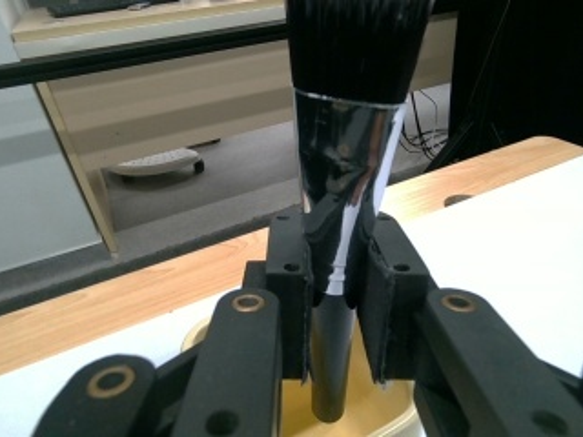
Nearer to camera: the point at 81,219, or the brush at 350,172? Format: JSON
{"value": "brush at 350,172"}
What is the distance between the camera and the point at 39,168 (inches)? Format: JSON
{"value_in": 45.8}
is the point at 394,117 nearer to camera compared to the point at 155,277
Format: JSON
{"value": true}
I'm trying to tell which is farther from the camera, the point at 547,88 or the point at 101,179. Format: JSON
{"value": "point at 101,179"}
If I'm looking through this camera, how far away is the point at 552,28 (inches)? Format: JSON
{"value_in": 46.0}
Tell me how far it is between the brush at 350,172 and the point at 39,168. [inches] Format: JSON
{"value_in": 52.6}
